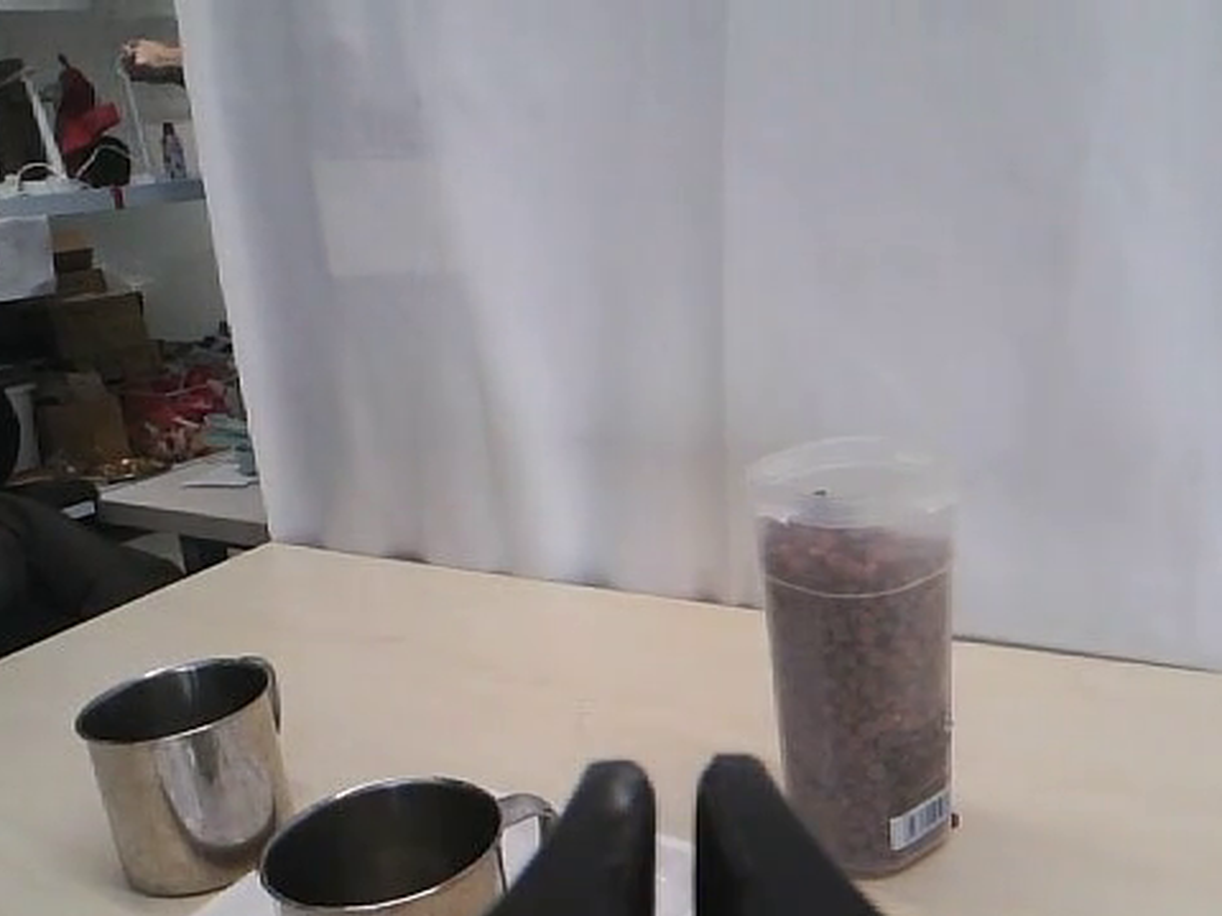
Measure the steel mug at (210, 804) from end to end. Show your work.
True size ~ 10.0 cm
Edge pixels: (164, 668), (235, 879)
Size in pixels = sqrt((235 - 164)**2 + (879 - 668)**2) = 223 px
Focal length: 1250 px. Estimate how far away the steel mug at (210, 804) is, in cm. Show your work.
Depth = focal length * true size / size in pixels = 1250 * 10.0 / 223 = 56.1 cm
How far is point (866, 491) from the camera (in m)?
0.471
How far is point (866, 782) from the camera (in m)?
0.499
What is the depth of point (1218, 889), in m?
0.495
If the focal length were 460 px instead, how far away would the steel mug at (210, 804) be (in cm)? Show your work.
Depth = focal length * true size / size in pixels = 460 * 10.0 / 223 = 20.6 cm
